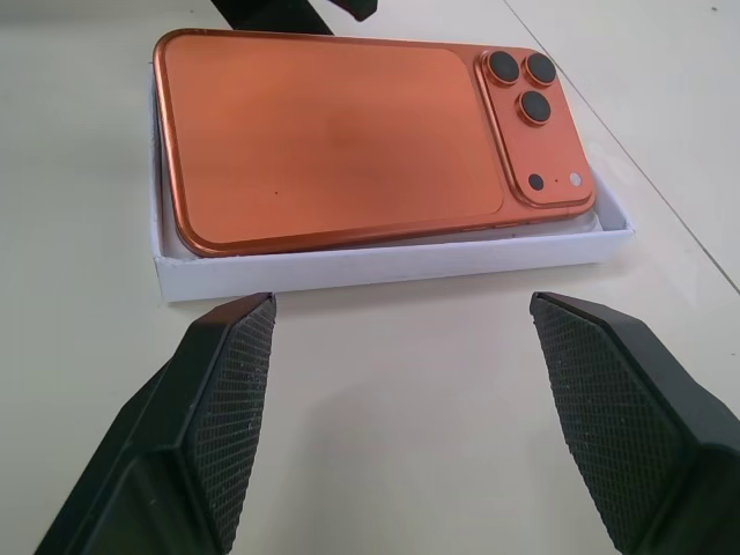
(1) Please estimate how far the white box at (382,263) lies from the orange phone at (347,140).
Solution: 1.8in.
(2) Please estimate how far point (383,486) lies from point (629,191).
Solution: 8.1in.
(3) Please estimate how far point (363,237) lies from point (498,251).
Solution: 2.2in.
